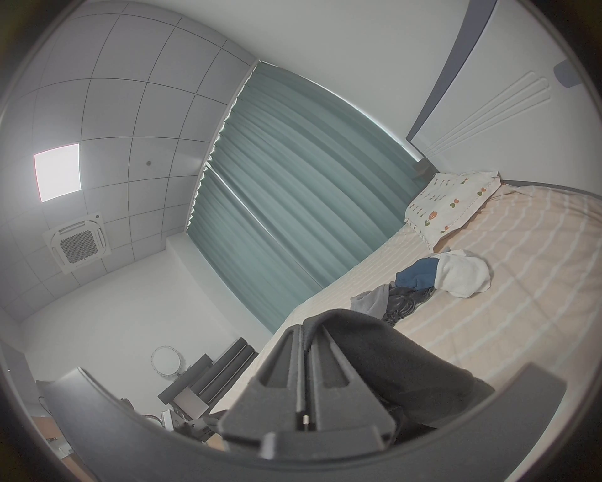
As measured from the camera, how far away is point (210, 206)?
2.445 m

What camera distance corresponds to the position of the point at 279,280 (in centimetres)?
228.8

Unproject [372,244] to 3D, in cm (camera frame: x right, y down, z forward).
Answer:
(74.0, 3.2, 159.4)

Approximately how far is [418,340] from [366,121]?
168.9cm

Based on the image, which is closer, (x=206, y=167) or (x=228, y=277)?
(x=206, y=167)

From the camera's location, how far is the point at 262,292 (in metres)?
2.530

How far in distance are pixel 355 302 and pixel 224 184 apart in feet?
7.649

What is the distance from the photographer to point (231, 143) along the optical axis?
1.913 metres

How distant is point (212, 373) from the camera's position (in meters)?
1.789

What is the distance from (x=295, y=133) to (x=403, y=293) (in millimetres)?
1757

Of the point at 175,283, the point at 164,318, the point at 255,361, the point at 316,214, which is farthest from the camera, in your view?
the point at 175,283

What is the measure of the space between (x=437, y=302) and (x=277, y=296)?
7.428 feet

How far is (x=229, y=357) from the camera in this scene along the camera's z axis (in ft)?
6.942

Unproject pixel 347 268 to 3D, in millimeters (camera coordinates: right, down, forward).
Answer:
(539, 302, 1789)

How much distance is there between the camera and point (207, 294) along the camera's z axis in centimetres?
257.8

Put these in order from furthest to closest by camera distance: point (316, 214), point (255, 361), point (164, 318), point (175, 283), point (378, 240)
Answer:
point (175, 283), point (164, 318), point (316, 214), point (378, 240), point (255, 361)

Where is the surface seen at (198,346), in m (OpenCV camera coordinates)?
(-1.724, 1.777, 2.178)

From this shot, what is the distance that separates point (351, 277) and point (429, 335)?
929mm

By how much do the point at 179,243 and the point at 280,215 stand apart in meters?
2.355

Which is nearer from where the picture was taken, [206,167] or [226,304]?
[206,167]

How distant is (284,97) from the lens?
1.445 meters

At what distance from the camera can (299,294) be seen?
87.13 inches
